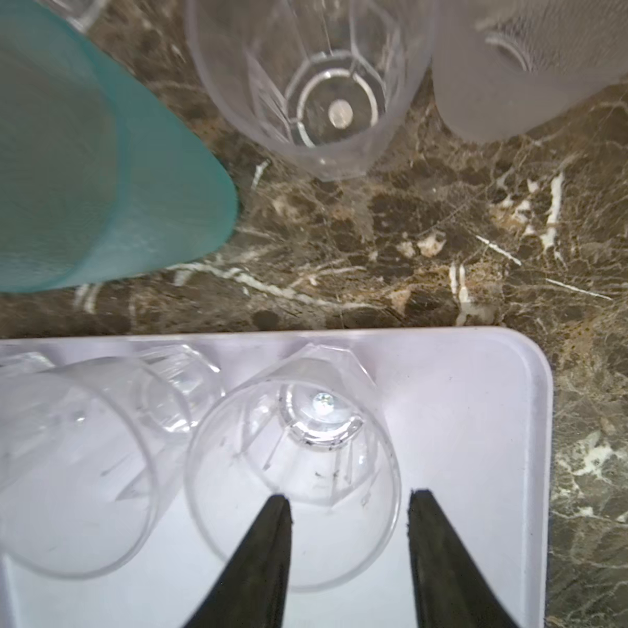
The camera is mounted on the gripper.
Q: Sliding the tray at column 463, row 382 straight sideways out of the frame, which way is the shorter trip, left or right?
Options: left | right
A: right
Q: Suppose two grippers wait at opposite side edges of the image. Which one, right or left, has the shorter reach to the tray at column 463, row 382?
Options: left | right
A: right
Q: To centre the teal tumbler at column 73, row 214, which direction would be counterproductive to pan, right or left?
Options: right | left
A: right
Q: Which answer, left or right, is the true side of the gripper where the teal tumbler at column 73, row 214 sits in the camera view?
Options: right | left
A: left
